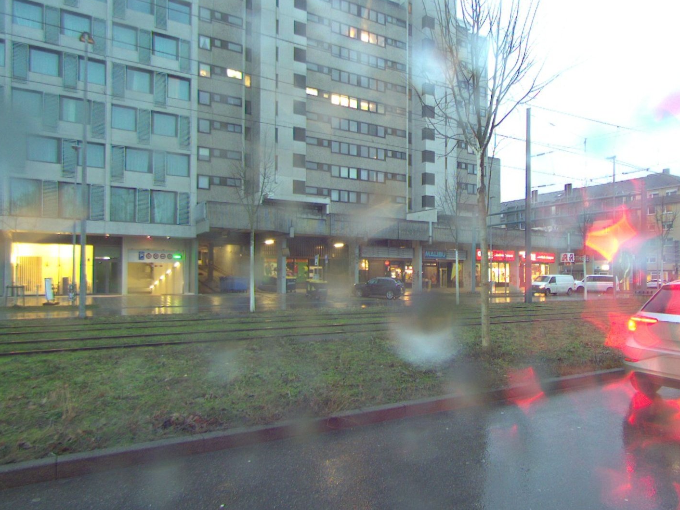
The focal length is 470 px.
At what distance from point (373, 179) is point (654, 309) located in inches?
2141

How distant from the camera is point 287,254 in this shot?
4666 cm

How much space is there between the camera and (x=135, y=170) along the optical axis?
113 feet

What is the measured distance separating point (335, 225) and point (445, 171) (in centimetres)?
2609

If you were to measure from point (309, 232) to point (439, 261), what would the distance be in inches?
765

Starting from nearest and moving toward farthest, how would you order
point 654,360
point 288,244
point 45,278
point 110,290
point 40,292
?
point 654,360 → point 45,278 → point 40,292 → point 110,290 → point 288,244

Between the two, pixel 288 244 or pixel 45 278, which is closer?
pixel 45 278

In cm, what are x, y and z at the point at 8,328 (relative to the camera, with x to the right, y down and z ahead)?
(-690, 148, 999)

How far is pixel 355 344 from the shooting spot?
840 centimetres

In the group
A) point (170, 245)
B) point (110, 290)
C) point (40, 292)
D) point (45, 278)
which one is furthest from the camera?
point (170, 245)

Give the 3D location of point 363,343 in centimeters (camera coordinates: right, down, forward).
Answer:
(43, 154, 852)

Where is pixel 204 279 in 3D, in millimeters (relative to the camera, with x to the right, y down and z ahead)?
(-12971, 2247, 45740)

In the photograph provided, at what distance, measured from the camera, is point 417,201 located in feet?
199

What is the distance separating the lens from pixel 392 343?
8.64 m

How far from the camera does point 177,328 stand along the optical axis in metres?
10.2

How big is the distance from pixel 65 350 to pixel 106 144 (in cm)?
3002

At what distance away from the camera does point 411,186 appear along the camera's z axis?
61738 mm

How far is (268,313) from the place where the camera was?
14626 mm

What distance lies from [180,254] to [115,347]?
1255 inches

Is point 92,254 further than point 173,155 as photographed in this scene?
No

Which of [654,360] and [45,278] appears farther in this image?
[45,278]

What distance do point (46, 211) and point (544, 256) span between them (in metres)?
51.1

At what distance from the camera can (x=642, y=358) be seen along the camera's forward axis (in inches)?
207
